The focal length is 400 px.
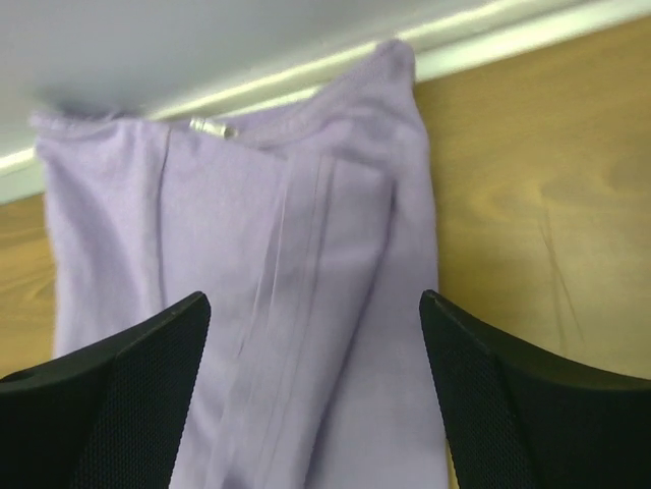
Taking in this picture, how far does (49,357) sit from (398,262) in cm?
23.3

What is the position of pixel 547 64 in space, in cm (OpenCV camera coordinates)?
(9.0, -7.4, 16.1)

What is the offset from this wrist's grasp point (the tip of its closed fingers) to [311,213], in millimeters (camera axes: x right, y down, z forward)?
(-2, -36, 45)

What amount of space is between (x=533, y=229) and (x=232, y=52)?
16.3cm

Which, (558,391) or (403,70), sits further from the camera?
(403,70)

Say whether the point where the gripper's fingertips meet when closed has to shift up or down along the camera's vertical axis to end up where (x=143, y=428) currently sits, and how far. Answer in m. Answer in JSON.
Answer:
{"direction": "down", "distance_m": 0.025}

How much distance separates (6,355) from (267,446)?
201 mm

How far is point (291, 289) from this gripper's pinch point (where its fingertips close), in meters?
0.050

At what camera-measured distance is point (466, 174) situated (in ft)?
0.564

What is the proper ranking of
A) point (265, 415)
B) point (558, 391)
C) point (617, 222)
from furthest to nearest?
point (265, 415), point (617, 222), point (558, 391)

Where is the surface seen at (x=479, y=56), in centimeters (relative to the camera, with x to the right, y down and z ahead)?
(6.5, -8.2, 17.0)

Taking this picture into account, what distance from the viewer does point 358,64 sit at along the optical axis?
7.38 inches

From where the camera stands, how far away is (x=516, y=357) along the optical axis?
0.085 meters

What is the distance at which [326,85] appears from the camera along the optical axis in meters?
0.195

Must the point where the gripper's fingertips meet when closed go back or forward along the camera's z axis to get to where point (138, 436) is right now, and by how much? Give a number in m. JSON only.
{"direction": "back", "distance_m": 0.054}

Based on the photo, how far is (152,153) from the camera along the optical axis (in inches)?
8.94

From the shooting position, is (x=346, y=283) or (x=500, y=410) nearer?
(x=500, y=410)

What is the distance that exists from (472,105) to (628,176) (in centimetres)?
6.6

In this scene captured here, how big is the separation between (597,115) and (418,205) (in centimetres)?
7.7

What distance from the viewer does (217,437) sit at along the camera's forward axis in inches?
8.34

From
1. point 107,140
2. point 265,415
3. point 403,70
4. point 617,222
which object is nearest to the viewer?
point 617,222

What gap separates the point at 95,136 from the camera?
0.779 feet

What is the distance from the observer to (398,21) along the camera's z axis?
181mm

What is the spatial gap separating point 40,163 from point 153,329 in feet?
0.739

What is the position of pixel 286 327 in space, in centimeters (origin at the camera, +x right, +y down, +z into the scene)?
(-2.1, 4.0, 19.9)

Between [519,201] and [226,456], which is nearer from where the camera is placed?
[519,201]

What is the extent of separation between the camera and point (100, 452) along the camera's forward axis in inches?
3.14
